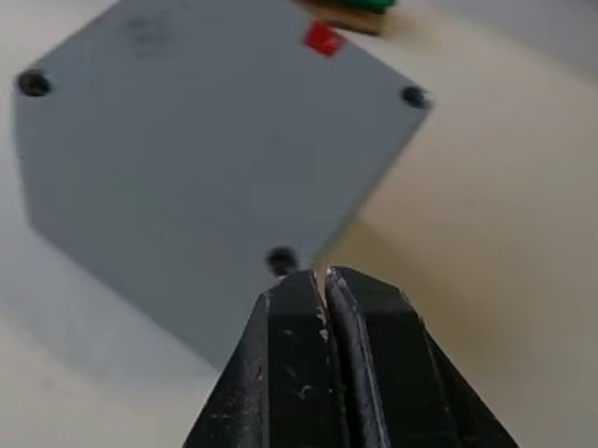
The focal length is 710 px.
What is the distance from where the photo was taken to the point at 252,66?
169mm

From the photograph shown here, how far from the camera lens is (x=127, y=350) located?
0.604 feet

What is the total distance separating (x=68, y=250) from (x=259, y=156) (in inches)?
2.60

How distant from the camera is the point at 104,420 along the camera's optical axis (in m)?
0.172

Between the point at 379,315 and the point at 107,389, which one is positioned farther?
the point at 107,389

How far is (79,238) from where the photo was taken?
0.179 m

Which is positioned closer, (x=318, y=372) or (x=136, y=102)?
(x=318, y=372)

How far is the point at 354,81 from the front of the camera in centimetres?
17.6

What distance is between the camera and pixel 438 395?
0.222 ft

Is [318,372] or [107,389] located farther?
[107,389]

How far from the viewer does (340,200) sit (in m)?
0.157

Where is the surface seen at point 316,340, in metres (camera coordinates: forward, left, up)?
(0.073, -0.002, -0.012)

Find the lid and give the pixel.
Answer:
(218,118)

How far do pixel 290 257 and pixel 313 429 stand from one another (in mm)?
84

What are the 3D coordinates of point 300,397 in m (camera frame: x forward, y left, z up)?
(0.066, 0.000, -0.016)

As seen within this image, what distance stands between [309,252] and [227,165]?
0.026 m

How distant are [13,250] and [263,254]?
8.3 centimetres

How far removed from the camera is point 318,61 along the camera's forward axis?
0.578ft
